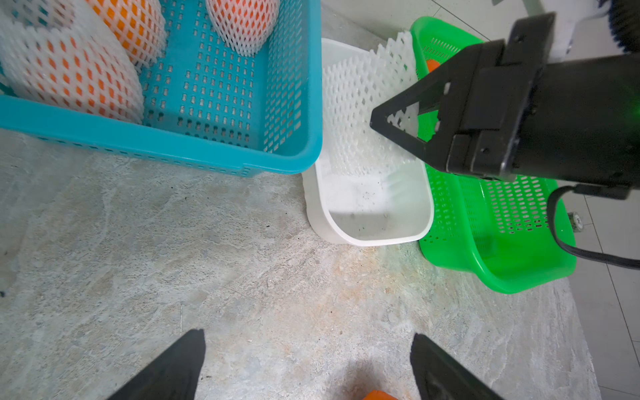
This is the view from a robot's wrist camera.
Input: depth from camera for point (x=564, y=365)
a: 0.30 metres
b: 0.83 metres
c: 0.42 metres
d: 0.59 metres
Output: c
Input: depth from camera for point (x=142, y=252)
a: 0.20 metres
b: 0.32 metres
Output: a
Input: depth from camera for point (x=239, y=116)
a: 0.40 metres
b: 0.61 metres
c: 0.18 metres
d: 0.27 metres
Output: d
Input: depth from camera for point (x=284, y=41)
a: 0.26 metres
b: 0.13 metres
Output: a
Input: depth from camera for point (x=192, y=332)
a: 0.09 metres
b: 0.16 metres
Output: a
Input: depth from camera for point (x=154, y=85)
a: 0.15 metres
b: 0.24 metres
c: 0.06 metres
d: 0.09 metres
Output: b
